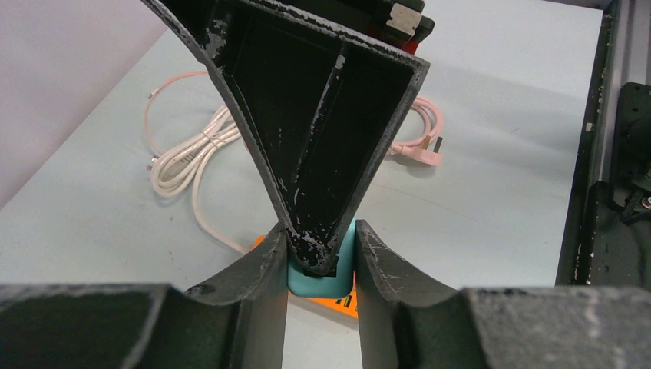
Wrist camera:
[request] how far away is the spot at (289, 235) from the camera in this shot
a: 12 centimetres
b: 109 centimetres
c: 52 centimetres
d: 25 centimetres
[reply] a
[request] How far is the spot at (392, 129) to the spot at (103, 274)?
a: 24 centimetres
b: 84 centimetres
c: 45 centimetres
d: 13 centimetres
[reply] c
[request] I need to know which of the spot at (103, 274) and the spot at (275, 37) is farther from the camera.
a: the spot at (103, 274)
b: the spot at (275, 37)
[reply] a
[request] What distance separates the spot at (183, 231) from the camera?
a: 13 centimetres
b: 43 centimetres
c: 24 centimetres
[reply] b
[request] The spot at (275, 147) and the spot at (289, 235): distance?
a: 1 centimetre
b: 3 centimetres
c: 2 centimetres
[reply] b
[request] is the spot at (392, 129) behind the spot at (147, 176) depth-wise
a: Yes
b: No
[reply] b
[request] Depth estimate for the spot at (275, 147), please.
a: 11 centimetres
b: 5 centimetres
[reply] a
